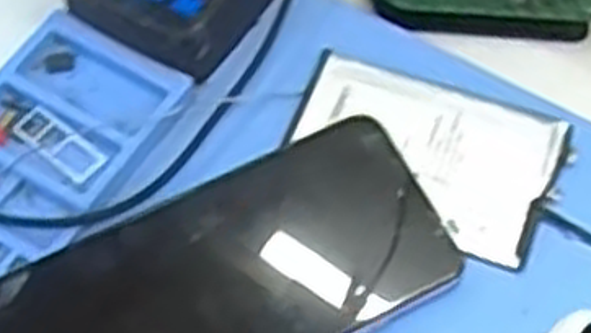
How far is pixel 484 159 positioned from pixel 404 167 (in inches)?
1.29

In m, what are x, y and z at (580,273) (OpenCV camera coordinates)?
(0.103, 0.039, 0.395)

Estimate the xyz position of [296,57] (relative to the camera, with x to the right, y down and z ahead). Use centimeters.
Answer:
(0.0, -4.4, 44.6)

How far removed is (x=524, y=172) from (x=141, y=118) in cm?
14.9

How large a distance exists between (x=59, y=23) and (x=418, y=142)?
0.511 ft

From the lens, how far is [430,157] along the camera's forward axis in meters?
0.417

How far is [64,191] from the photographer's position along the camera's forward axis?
41.9cm

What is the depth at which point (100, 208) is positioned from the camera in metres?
0.411

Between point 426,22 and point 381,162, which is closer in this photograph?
point 381,162

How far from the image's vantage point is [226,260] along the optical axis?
39.0 centimetres

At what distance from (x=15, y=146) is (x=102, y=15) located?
6.2 centimetres

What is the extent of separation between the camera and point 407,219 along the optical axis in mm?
398

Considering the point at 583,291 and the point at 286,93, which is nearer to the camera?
the point at 583,291

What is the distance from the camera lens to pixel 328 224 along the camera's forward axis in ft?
1.300

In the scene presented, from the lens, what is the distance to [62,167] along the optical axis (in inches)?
16.74

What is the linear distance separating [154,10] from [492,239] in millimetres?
157

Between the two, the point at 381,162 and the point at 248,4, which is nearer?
the point at 381,162

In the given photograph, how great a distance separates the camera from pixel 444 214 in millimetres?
402

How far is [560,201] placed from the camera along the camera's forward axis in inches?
16.12

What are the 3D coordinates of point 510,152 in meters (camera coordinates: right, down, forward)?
(0.082, -0.005, 0.419)

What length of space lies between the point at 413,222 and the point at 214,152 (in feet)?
0.275
